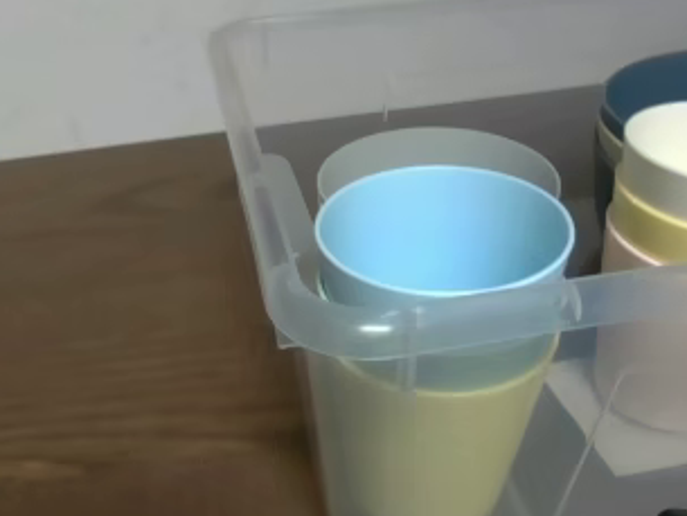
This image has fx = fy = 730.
Which has the lower depth value, point [239, 339] or point [485, 100]?
1. point [485, 100]
2. point [239, 339]
Answer: 2.
Find the depth of point [154, 21].
1. 1757 millimetres
2. 982 millimetres
3. 3143 millimetres
4. 549 millimetres
Answer: 4.
So how far away from us is point [37, 314] in this picture?
1. 406 millimetres
2. 1300 millimetres
3. 726 millimetres
Answer: 1.
Compute the depth of point [453, 230] in camera coordinates.
1. 260 millimetres
2. 569 millimetres
3. 118 millimetres
Answer: 1.
Calculate the distance from point [37, 314] to point [154, 21].
1. 431 millimetres
2. 724 millimetres
3. 1218 millimetres
4. 256 millimetres
Answer: 4.
